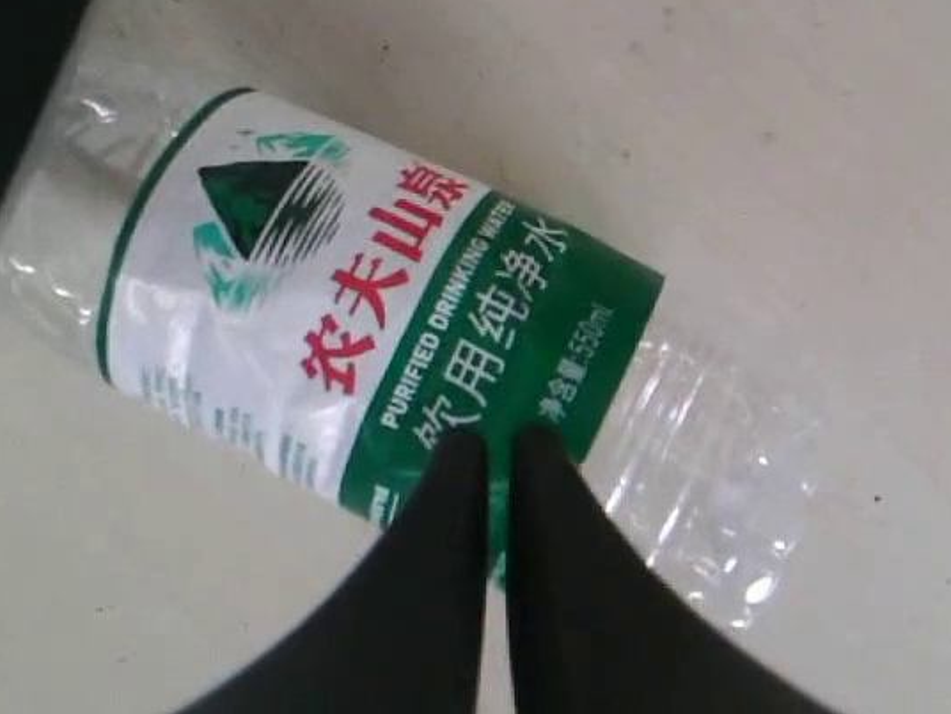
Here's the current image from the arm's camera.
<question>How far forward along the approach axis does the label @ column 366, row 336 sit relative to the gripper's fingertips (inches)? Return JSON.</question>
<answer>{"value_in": 1.9}</answer>
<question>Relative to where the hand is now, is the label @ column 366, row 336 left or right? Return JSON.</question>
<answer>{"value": "left"}</answer>
